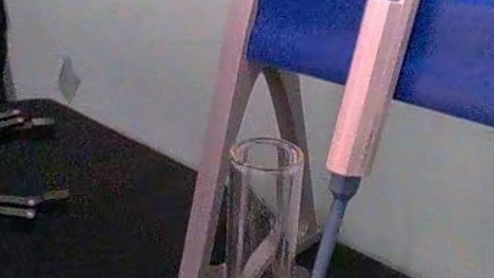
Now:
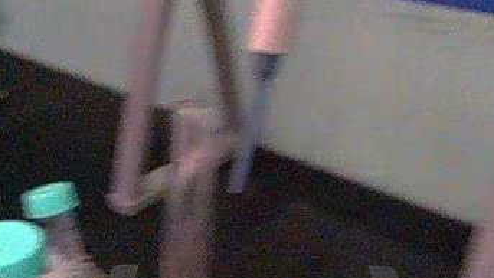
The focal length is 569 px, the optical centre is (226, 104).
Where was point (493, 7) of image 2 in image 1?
out of view
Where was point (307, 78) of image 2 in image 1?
[386, 173]
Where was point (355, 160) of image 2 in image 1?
[438, 265]
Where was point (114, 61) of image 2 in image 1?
[183, 134]
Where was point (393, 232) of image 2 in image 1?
out of view
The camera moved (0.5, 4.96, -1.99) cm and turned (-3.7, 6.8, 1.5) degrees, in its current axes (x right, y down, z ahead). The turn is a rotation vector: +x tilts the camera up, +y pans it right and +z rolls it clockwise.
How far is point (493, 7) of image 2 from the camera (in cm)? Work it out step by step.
Same point in image 1: out of view, so can't triangulate
Depth by eye ≈ 29.3 cm
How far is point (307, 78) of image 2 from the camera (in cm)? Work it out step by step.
Same point in image 1: (386, 173)
Lens distortion: small
With the camera's turn undone = (386, 173) rotated by (3.7, -6.8, -1.5) degrees = (316, 131)
Parallax in y = 131 - 78 = 53 px
Pixels from centre = 131 - 104 = 27 px
Depth = (focal length * move down - pixels from centre * move ahead) / parallax = (569 * 4.96 - 27 * (-1.99)) / 53 = (2822.24 - (-53.73)) / 53 = 2875.97 / 53 = 54.3 cm
